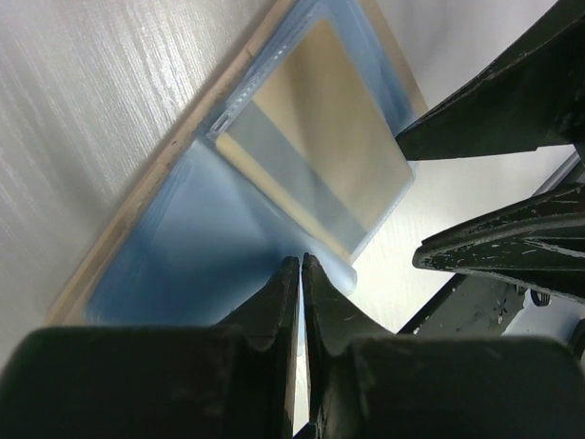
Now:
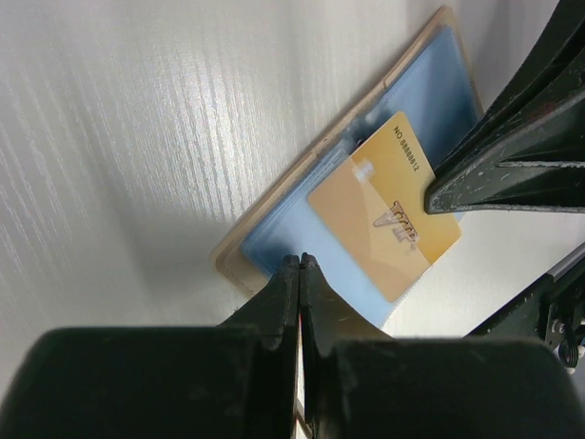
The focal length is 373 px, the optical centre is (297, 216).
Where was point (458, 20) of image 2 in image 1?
out of view
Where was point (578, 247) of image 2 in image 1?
[547, 179]
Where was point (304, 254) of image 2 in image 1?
on the gripper
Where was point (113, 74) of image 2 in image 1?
out of view
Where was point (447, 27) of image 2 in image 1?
out of view
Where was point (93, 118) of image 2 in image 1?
out of view
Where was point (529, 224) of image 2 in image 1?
[488, 169]
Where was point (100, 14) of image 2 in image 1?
out of view
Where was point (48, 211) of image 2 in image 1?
out of view
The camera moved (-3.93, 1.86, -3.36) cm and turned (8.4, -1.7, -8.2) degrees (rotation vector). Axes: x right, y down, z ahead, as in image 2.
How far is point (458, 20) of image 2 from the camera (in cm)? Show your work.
Same point in image 1: out of view, so can't triangulate
Depth by eye ≈ 18.0 cm
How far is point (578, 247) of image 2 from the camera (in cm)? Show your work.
Same point in image 1: (547, 179)
Lens distortion: small
With the camera's turn undone = (547, 179) rotated by (-8.4, 1.7, 8.2) degrees = (563, 271)
Parallax in y = 271 - 247 = 24 px
Pixels from centre = 271 - 216 = 55 px
Depth = (focal length × move down - pixels from centre × move ahead) / parallax = (373 × 1.86 - 55 × (-3.36)) / 24 = (693.78 - (-184.8)) / 24 = 878.58 / 24 = 36.6 cm
